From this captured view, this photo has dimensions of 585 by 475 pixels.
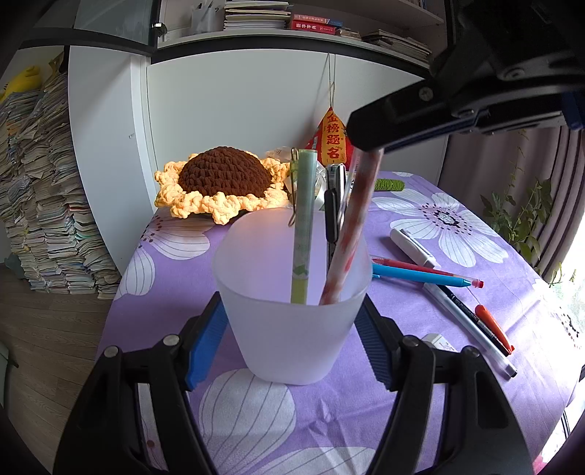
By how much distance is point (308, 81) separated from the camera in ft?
1.68

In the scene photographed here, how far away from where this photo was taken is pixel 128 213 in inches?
20.88

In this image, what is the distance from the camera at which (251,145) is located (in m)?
0.59

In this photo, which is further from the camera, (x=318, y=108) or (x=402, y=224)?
(x=318, y=108)

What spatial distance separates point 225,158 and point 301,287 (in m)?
0.23

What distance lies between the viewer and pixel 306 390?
12.5cm

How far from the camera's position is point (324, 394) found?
0.12m

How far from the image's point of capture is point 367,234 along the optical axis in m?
0.28

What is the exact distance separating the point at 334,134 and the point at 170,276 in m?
0.48

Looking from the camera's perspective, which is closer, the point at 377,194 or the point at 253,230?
the point at 253,230

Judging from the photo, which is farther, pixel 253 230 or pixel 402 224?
pixel 402 224

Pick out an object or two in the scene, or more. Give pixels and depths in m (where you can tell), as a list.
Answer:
- frosted white cup (292, 329): 0.082 m
- crocheted sunflower (222, 186): 0.259 m
- orange marker (493, 327)
- red pouch (335, 141): 0.509 m
- black pen (332, 212)
- green pen (304, 223): 0.090 m

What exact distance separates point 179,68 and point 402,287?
67.0cm

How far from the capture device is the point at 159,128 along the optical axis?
0.48 meters

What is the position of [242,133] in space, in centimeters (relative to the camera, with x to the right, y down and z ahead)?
(-14.2, -29.1, 56.2)

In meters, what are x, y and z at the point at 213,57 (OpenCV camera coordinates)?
(-0.208, -0.470, 0.410)

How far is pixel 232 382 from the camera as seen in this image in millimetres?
127

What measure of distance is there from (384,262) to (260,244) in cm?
15.1
